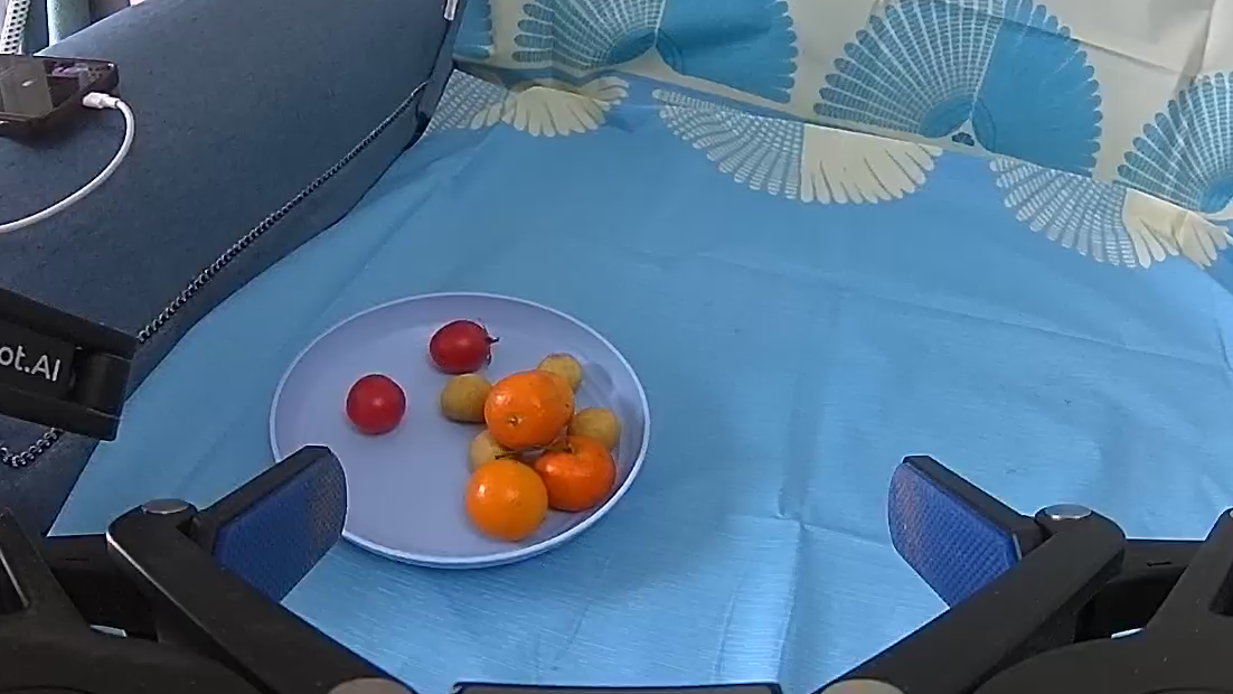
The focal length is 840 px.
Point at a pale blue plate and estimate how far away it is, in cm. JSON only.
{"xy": [406, 478], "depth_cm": 40.1}
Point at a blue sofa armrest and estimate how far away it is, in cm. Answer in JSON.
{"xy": [276, 78], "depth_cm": 53.2}
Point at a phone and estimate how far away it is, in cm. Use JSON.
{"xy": [2, 94], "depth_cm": 37.2}
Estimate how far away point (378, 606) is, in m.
0.34
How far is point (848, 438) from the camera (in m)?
0.45
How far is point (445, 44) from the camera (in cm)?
75.3
